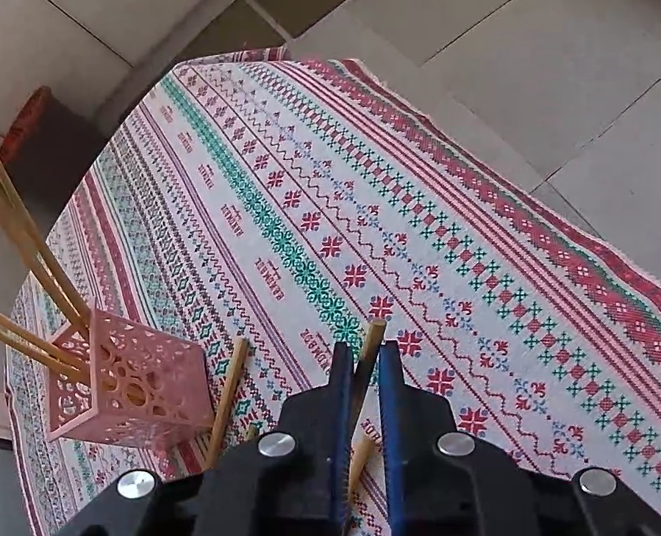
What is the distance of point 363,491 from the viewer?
0.232m

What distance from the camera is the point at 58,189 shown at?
94.6 cm

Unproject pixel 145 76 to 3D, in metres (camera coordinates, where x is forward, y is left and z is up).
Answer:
(1.118, 0.529, 0.527)

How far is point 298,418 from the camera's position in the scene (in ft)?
0.297

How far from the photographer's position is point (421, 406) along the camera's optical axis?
90 millimetres

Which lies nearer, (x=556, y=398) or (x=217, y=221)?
(x=556, y=398)

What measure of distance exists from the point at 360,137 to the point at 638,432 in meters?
0.259

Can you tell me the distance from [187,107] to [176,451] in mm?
352

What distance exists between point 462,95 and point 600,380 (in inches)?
20.28

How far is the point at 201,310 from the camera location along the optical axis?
1.129 feet

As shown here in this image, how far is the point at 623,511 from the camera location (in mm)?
51

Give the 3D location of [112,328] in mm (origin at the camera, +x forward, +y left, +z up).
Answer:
(261, 138, -39)

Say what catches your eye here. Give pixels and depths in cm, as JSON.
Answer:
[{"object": "patterned cloth", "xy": [522, 276], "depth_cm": 22.3}, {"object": "pink holder", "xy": [132, 386], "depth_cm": 25.3}]

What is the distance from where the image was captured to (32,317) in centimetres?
52.8

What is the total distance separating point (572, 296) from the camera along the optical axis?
20.6cm

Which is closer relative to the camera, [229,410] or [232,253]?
[229,410]

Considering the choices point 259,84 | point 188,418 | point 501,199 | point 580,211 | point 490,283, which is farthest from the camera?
point 580,211

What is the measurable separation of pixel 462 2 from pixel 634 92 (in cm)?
35.1
